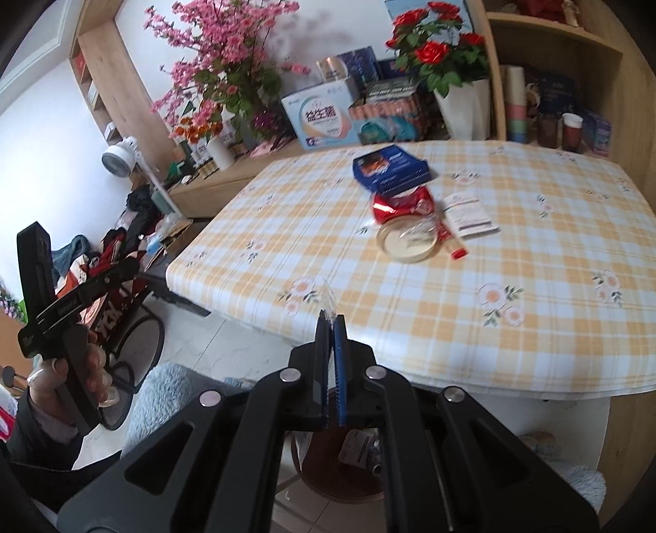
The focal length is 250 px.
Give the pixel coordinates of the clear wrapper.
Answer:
(328, 297)

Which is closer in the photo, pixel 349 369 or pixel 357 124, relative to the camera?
pixel 349 369

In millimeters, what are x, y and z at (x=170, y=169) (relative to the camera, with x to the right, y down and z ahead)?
(-1188, -700, 1537)

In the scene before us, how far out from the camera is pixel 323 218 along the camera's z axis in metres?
0.49

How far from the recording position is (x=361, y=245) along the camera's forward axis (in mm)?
402

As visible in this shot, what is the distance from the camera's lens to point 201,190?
1309 mm

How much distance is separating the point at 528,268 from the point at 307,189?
508mm

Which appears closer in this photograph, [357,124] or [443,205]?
[443,205]

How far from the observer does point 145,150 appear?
1.47 meters

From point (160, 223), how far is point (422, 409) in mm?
1989

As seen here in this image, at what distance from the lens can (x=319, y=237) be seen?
0.45m

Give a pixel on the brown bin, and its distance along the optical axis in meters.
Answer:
[328,471], 0.448 meters

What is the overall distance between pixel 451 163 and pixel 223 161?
1.18 m

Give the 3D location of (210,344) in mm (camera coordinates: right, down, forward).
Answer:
(-544, 376, 1034)

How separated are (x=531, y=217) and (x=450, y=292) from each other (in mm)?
213

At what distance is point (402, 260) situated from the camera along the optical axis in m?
0.35

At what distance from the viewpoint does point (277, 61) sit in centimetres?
90.7

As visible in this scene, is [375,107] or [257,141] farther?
[257,141]

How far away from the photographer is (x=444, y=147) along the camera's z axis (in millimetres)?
546
